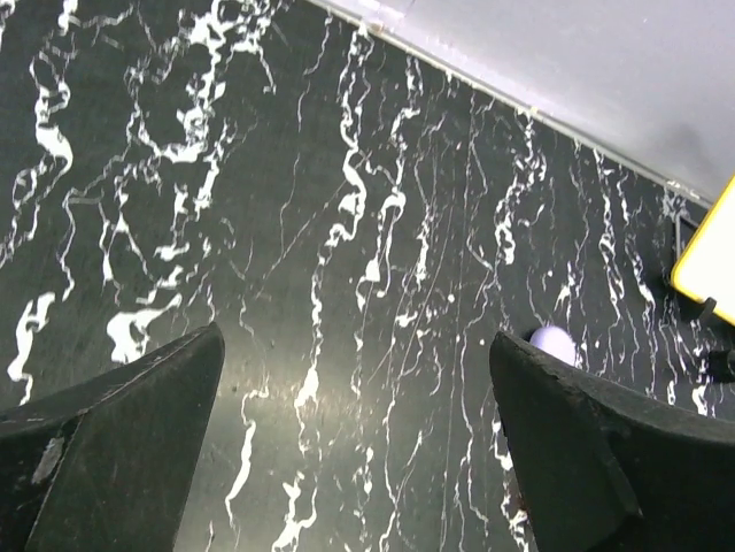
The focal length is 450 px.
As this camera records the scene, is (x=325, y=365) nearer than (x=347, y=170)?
Yes

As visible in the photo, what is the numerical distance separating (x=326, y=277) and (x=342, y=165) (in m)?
0.105

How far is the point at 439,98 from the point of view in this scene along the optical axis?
0.471 metres

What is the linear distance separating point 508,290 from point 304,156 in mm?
230

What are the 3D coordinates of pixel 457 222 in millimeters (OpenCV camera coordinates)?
(95, -54, 434)

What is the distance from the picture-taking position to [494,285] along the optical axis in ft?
1.420

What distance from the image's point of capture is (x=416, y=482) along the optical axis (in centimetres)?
34.4

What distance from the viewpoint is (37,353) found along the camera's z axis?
0.263m

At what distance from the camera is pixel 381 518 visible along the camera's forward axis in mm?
325

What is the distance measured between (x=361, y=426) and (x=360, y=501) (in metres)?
0.052

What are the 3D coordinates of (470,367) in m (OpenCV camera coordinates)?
(0.097, 0.077, 0.395)

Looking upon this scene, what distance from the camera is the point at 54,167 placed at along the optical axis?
295 millimetres

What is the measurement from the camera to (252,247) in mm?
338

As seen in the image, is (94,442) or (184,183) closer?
(94,442)

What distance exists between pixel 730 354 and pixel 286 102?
1.932ft

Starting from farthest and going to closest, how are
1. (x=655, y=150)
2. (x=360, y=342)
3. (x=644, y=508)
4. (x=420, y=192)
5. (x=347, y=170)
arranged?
(x=655, y=150)
(x=420, y=192)
(x=347, y=170)
(x=360, y=342)
(x=644, y=508)

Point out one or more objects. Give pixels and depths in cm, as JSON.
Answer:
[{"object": "lavender case", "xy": [555, 342], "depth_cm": 41.9}]

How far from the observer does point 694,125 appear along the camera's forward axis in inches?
21.82
